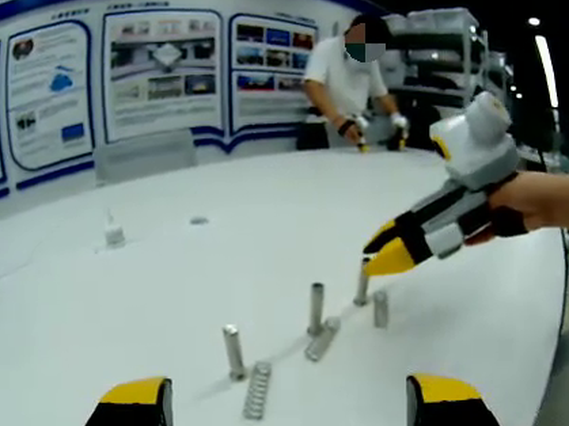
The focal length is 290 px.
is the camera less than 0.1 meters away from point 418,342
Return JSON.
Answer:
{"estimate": false}
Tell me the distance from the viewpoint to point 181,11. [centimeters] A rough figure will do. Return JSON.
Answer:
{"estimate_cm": 175}
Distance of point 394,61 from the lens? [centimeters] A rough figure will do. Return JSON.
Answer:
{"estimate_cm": 248}
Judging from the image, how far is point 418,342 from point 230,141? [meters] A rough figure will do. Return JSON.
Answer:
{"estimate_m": 2.37}
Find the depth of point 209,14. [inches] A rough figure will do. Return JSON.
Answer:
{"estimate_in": 75}
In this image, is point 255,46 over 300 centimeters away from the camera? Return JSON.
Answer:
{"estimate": false}
